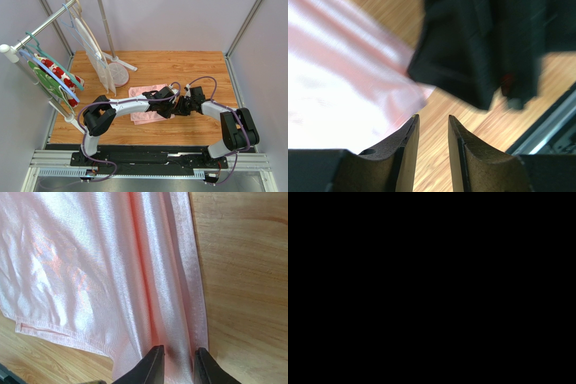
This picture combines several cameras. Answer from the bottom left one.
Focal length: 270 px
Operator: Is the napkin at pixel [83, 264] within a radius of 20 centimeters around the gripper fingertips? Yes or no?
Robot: yes
